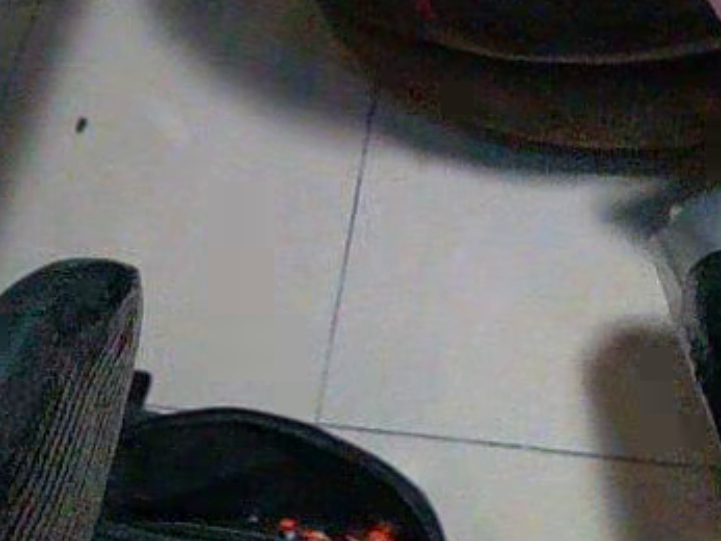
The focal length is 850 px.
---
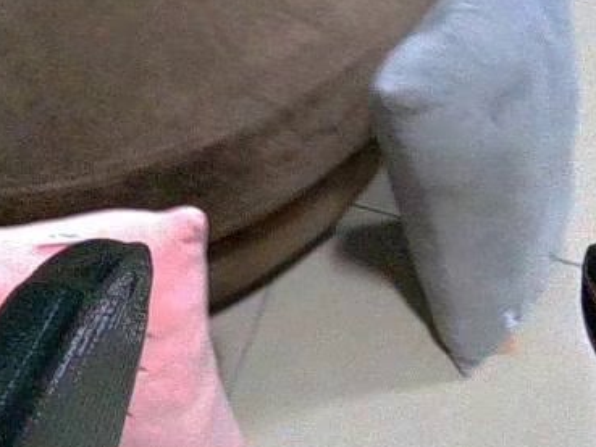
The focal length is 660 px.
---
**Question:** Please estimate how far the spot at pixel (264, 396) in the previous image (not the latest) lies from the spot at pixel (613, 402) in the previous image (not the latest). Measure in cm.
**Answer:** That's roughly 33.8 centimeters.

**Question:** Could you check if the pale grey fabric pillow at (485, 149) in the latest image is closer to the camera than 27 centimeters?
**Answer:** No.

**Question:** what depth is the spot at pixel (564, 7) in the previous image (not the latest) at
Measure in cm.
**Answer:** Looks like 57.2 centimeters.

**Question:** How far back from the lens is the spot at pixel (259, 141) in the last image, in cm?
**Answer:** I'd estimate 48.7 centimeters.

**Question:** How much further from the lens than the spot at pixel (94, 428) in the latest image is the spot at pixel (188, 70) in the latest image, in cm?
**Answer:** Something like 37.2 centimeters.

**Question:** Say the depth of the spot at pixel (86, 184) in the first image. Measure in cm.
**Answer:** 107.1 centimeters.

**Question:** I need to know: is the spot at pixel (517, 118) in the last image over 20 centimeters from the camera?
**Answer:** Yes.

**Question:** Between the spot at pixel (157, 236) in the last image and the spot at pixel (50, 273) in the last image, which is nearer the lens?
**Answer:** The spot at pixel (50, 273) in the last image is closer.

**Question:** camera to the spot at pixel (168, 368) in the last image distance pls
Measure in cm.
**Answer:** Depth: 45.0 centimeters.

